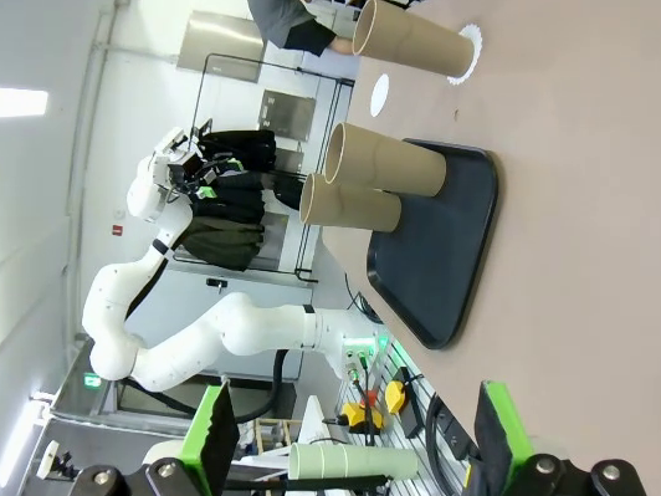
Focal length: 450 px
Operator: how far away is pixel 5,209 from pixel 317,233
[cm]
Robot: About 301 centimetres.
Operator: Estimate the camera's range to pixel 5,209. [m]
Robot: About 2.44 metres.
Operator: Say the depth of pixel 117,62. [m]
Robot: About 3.70 metres.
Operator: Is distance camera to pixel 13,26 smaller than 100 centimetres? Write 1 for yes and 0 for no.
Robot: 0
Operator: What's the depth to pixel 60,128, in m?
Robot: About 3.17 metres.
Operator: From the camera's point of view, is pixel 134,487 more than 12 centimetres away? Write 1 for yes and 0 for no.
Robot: 0
